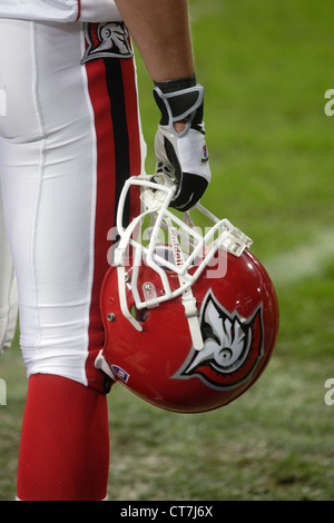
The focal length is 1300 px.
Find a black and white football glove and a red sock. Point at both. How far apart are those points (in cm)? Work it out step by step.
Black and white football glove: at (183, 144), depth ≈ 180.2 cm
Red sock: at (64, 442), depth ≈ 178.4 cm
Gap across the image ≈ 44.2 cm
Depth gap = 180.2 - 178.4 = 1.8 cm
Straight-line distance = √(gap across the image² + depth gap²) = √(44.2² + 1.8²) = 44.2 cm
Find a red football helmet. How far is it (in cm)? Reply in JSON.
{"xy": [185, 308], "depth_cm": 177.1}
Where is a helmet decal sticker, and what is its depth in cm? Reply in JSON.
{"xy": [224, 346], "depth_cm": 178.1}
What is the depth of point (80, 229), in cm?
177.8
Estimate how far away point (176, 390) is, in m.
1.801
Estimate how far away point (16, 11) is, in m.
1.723
